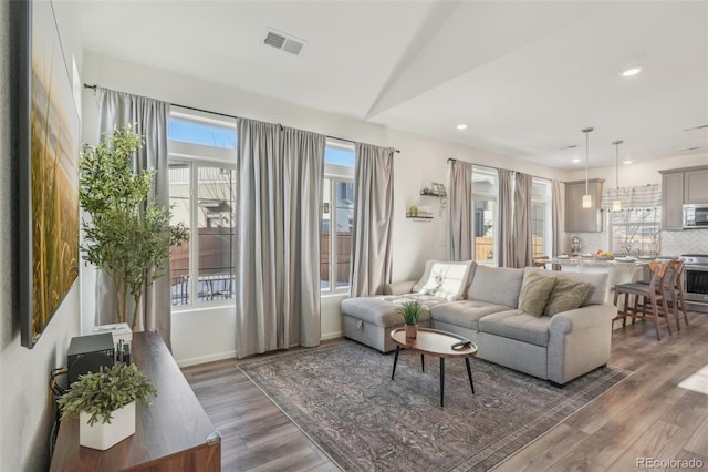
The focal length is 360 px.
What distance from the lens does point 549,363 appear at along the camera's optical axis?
326cm

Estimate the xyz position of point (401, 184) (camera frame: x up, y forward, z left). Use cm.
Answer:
(78, 544, -72)

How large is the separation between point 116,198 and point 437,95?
328 centimetres

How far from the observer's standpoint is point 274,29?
311 centimetres

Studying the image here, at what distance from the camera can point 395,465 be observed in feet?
7.02

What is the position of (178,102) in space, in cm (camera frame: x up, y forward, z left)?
(136, 365, 179)

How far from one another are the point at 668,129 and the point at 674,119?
0.53 m

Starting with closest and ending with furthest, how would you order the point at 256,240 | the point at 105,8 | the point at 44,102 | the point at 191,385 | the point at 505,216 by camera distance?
the point at 44,102 → the point at 105,8 → the point at 191,385 → the point at 256,240 → the point at 505,216

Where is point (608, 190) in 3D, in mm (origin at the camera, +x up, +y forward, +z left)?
(1002, 7797, -5567)

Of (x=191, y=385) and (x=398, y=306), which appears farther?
(x=398, y=306)

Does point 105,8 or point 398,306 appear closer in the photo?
point 105,8

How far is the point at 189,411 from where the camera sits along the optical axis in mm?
1461

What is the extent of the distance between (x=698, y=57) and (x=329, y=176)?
3846 mm

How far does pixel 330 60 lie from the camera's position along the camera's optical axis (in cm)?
360

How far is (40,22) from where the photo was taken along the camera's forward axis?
106cm

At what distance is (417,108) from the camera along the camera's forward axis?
4391 mm

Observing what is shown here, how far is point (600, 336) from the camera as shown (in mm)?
3555

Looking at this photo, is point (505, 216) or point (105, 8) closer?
point (105, 8)

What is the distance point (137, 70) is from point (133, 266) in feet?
6.51

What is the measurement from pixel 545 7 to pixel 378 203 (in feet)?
9.44

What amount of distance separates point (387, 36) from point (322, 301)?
3122 millimetres

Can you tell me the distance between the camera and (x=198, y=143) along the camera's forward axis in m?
3.86

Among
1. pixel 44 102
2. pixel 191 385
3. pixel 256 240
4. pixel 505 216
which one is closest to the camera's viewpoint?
pixel 44 102
